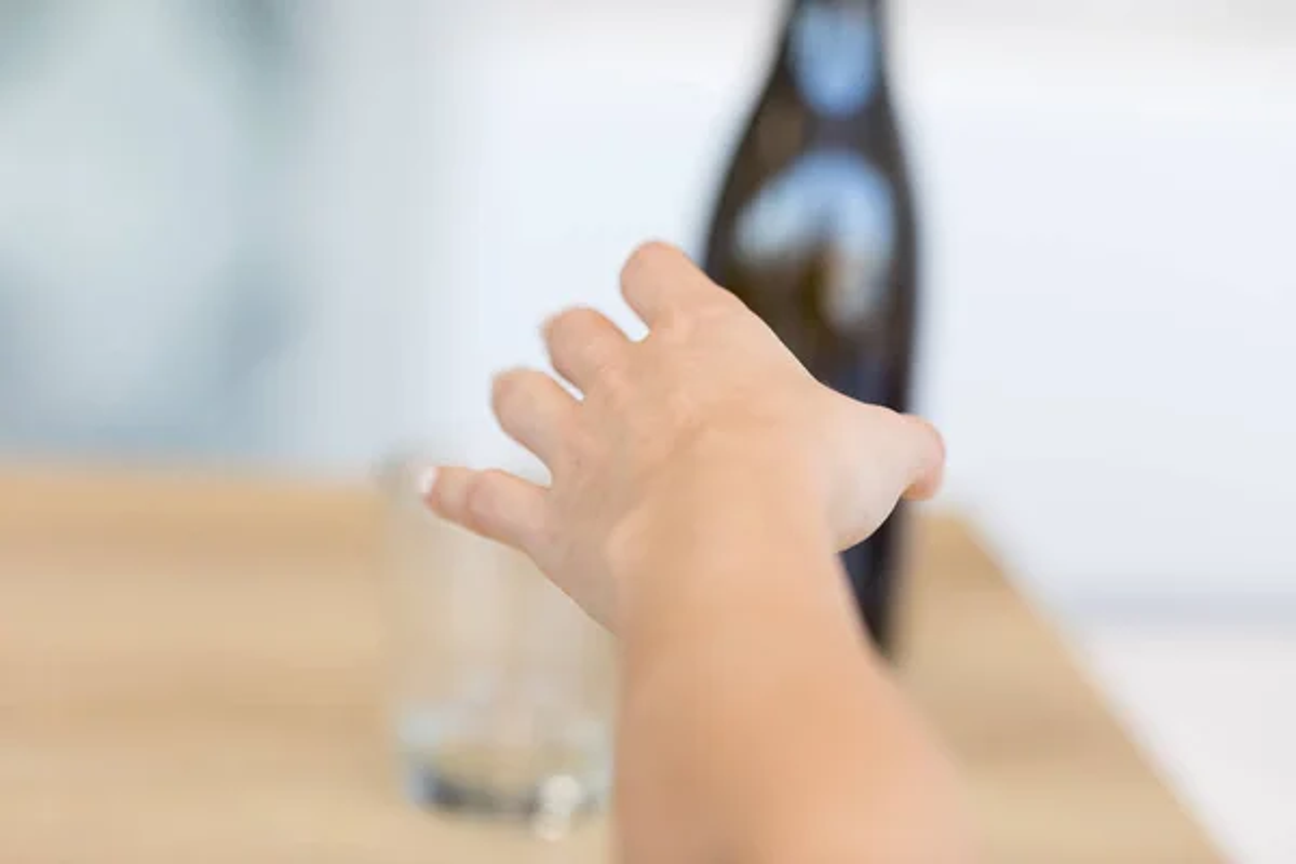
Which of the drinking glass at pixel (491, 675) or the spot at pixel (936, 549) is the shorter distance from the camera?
drinking glass at pixel (491, 675)
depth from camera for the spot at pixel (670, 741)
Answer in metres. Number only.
0.536
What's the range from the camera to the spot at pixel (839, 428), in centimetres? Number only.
61.9
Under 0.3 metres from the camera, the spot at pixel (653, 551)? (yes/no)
no
